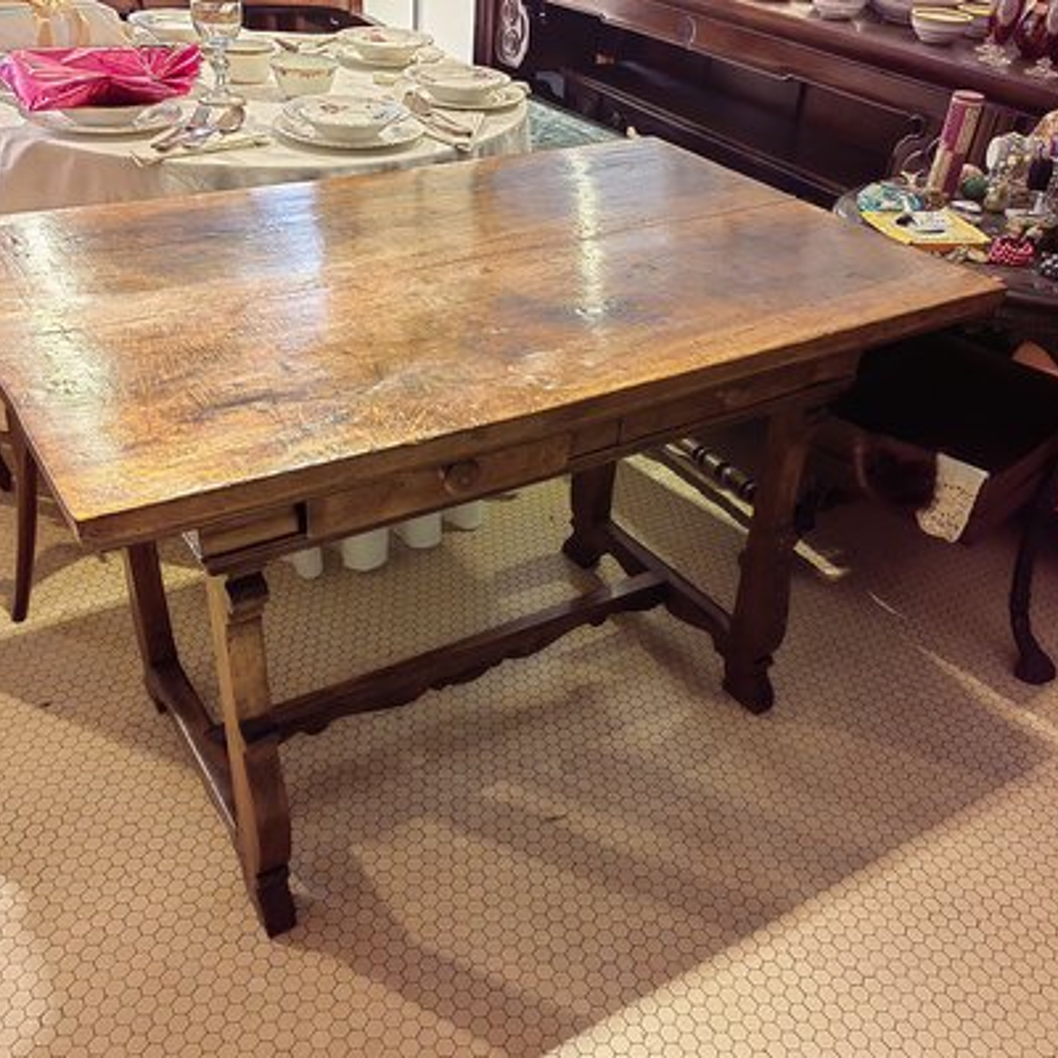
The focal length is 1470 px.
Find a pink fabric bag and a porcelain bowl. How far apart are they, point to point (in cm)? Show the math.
Pink fabric bag: pixel (99, 75), depth ≈ 247.2 cm
Porcelain bowl: pixel (347, 117), depth ≈ 244.3 cm
Offset in the image plane ≈ 43.0 cm
Depth offset = 247.2 - 244.3 = 2.9 cm
Straight-line distance = √(offset in the image plane² + depth offset²) = √(43.0² + 2.9²) = 43.1 cm
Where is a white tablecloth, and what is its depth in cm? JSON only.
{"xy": [115, 173], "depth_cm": 236.5}
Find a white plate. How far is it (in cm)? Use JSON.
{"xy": [109, 130], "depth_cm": 240.4}
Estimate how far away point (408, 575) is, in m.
2.754
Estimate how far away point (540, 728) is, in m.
2.437
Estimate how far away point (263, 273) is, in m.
1.949
